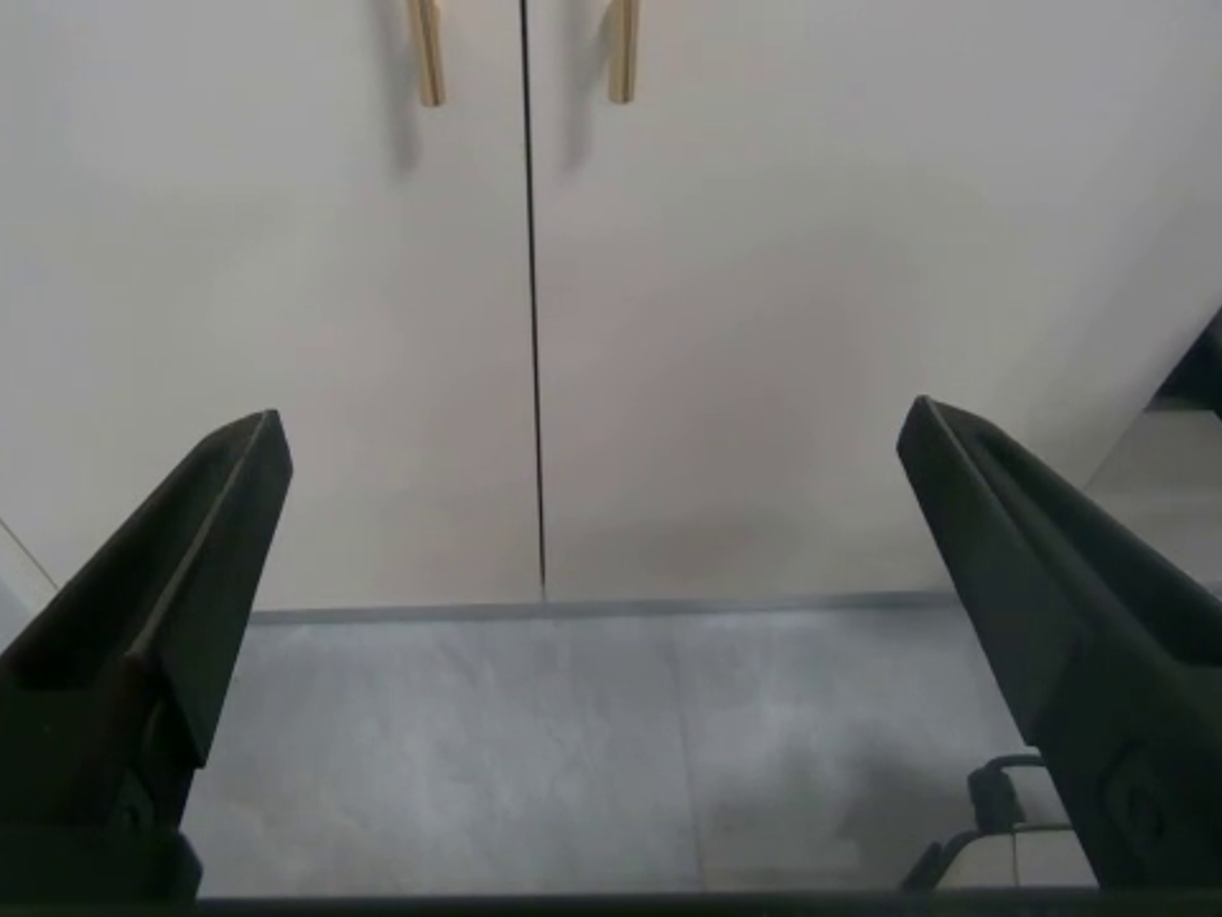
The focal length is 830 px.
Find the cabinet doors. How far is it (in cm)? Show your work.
Pixel: (747, 304)
Edges: (538, 300), (1220, 300)
Span in the image = 1220 − 538 = 682 px
Physical span ≈ 39.1 cm
Distance from the camera = focal length × physical span / span in the image = 830 × 39.1 / 682 = 47.6 cm
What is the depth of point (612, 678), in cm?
73.8
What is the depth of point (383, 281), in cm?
43.3
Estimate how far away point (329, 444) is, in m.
0.52
